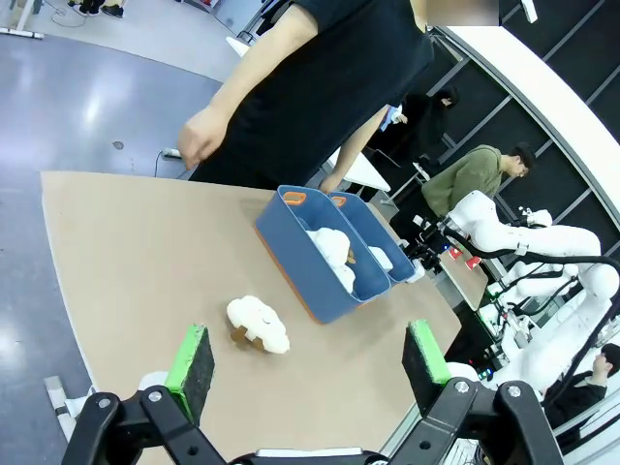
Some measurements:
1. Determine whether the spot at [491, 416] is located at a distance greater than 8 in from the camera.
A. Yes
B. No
B.
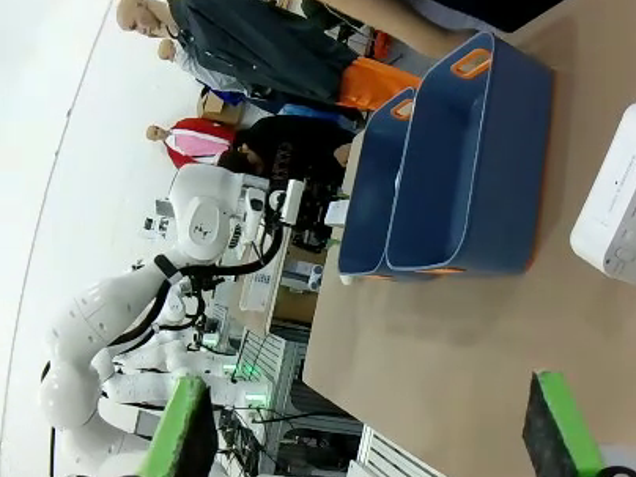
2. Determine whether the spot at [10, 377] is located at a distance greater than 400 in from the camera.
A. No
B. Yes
A.
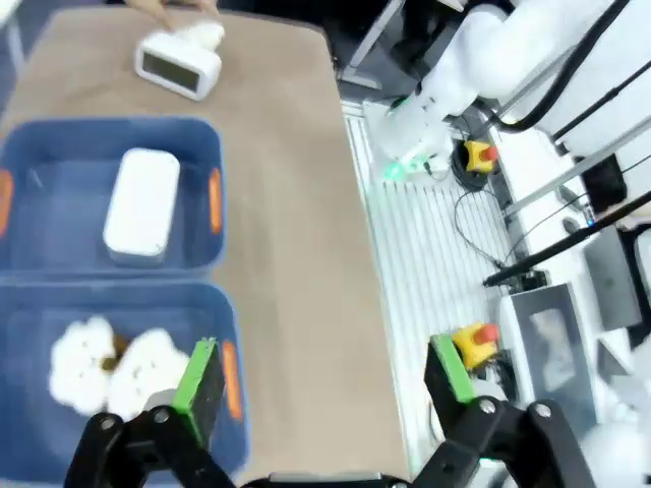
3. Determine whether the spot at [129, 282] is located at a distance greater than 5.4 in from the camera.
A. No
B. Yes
B.
